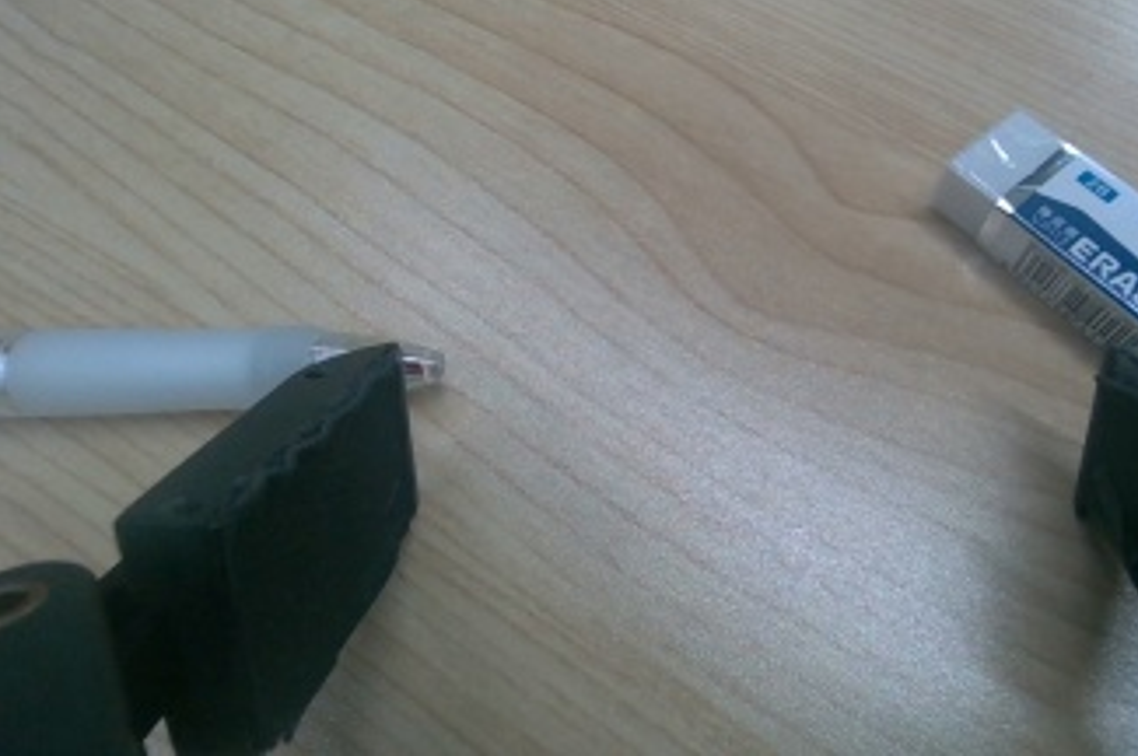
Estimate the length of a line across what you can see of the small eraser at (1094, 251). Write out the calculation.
Physical span ~ 2.0 cm
Edges: (1056, 305), (1136, 194)
Span in pixels = sqrt((1136 - 1056)**2 + (305 - 194)**2) = 137 px
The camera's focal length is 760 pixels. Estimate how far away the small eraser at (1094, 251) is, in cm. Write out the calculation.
Depth = focal length * physical span / span in pixels = 760 * 2.0 / 137 = 11.1 cm
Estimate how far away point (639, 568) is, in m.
0.097
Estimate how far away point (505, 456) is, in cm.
10.4
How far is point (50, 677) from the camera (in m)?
0.048
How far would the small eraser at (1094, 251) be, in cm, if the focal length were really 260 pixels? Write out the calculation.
Depth = focal length * physical span / span in pixels = 260 * 2.0 / 137 = 3.8 cm
